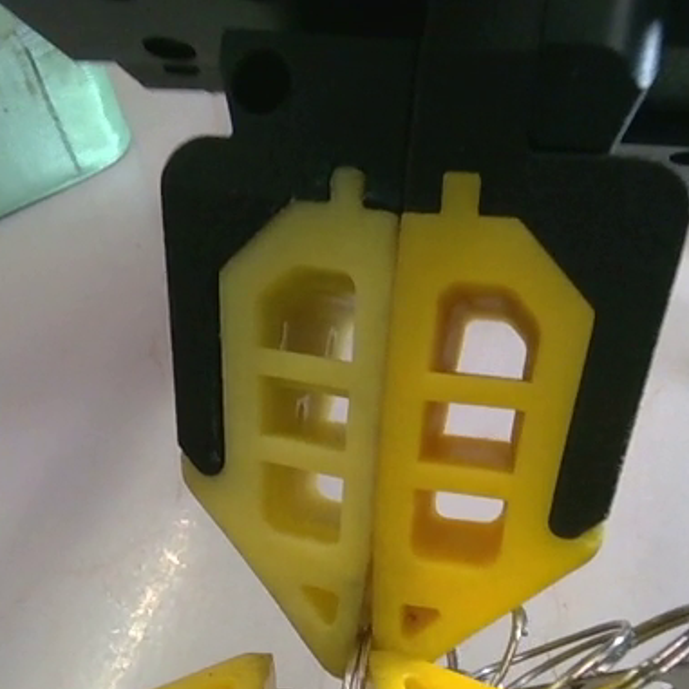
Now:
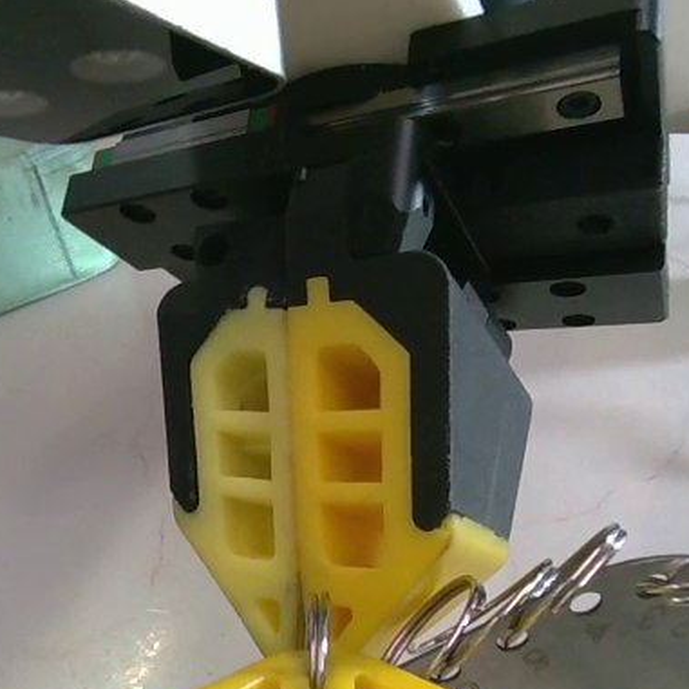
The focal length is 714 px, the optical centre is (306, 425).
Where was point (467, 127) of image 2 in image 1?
moved
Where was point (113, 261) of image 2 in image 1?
[120, 150]
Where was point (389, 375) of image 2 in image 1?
moved
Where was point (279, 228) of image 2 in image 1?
moved
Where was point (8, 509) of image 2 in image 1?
[27, 422]
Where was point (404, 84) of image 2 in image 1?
moved
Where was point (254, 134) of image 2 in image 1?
moved
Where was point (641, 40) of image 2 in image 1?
moved
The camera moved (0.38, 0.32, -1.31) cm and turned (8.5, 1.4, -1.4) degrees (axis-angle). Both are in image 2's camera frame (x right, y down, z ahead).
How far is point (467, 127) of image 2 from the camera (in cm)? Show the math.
Match in image 1: it moved, so can't triangulate
Estimated depth ≈ 10.6 cm
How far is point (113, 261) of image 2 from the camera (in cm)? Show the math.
Match in image 1: (120, 150)
Lens distortion: small
Corrected for the turn = (120, 150) rotated by (-8.5, -1.4, 1.4) degrees = (115, 260)
Parallax in x = 115 − 113 = 2 px, too small to triangulate
Estimated depth ≈ 46.4 cm
